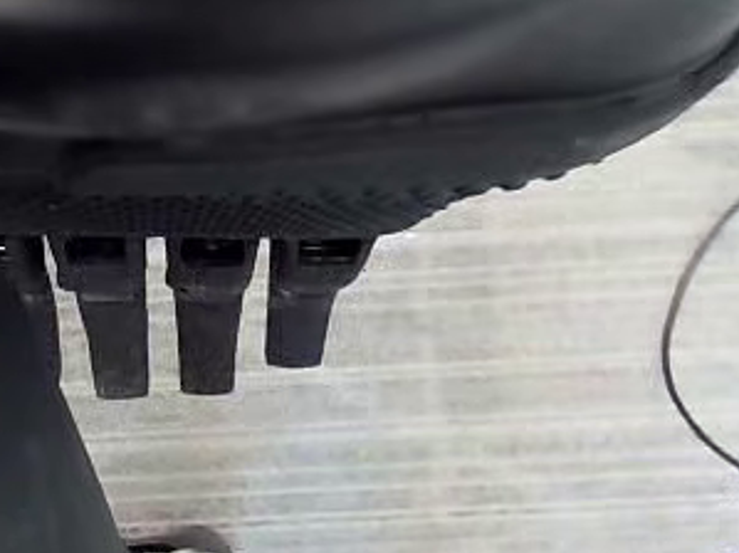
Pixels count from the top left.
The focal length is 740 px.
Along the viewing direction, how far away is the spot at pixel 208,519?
65.6 centimeters

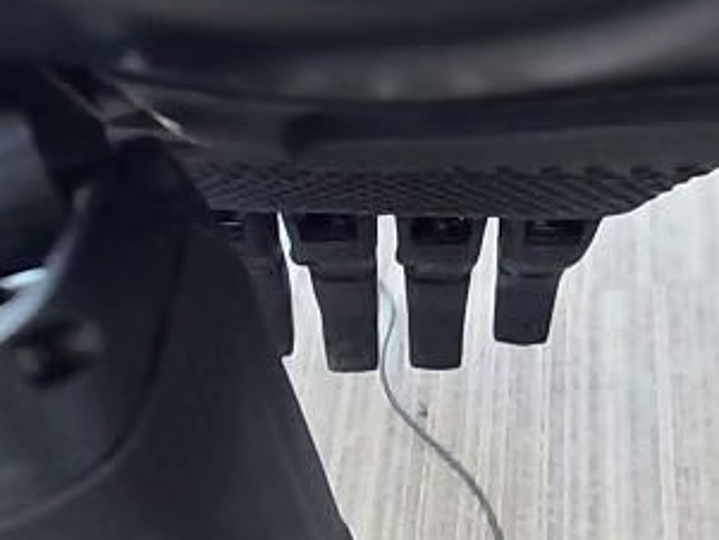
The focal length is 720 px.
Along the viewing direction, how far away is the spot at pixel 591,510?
63.7 centimeters

